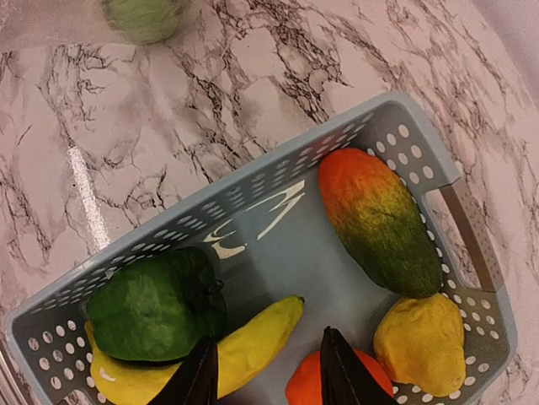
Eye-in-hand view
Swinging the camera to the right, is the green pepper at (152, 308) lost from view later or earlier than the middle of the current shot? Earlier
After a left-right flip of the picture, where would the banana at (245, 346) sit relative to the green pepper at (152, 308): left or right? Left
